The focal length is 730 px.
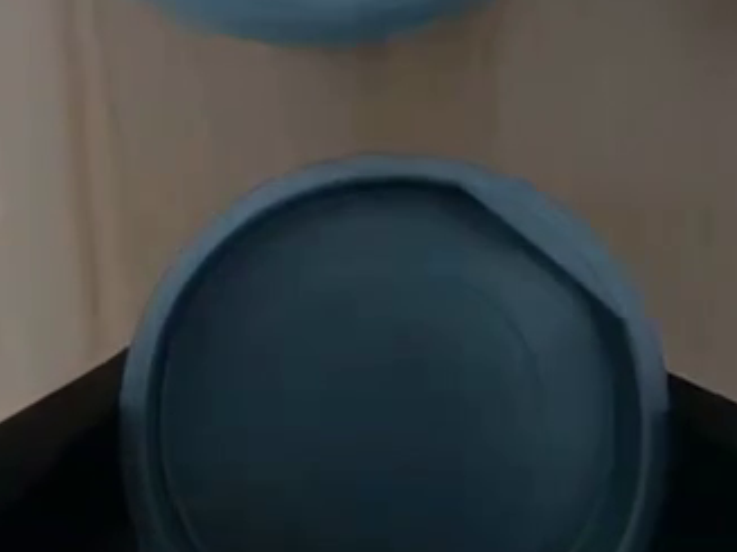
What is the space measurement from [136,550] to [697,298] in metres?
0.110

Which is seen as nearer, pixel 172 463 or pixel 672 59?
pixel 172 463

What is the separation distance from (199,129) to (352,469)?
0.336 ft

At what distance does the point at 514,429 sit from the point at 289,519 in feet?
0.092

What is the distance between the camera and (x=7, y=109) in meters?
0.164

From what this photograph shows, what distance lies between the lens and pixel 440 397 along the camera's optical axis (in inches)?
3.37

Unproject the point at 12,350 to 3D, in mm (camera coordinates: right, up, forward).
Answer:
(-90, -19, 179)

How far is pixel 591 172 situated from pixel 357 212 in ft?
0.234

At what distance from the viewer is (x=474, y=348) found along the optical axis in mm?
86

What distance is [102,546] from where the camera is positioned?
0.079 m

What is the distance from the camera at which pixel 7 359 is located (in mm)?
180

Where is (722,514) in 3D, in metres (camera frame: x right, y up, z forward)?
(0.037, -0.025, 0.079)

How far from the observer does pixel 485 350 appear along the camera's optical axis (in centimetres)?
8.6

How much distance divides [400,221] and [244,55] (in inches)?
3.57

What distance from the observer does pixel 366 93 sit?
0.154 meters

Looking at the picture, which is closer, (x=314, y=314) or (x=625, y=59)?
(x=314, y=314)

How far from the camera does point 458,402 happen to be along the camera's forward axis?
0.281ft

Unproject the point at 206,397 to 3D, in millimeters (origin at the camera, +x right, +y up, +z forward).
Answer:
(-19, -14, 84)

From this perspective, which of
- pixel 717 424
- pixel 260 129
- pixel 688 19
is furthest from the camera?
pixel 260 129

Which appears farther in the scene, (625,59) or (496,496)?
(625,59)

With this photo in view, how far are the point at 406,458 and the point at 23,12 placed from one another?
0.448 ft

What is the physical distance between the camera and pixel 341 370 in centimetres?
8.5

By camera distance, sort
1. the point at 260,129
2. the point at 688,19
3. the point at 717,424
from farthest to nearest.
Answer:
the point at 260,129 → the point at 688,19 → the point at 717,424
